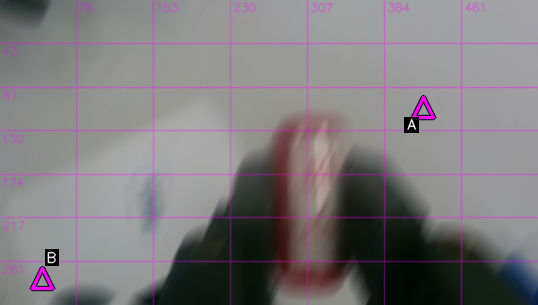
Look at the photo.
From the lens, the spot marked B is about 217 mm away.
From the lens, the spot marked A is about 269 mm away.
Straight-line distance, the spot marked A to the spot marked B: 271 mm.
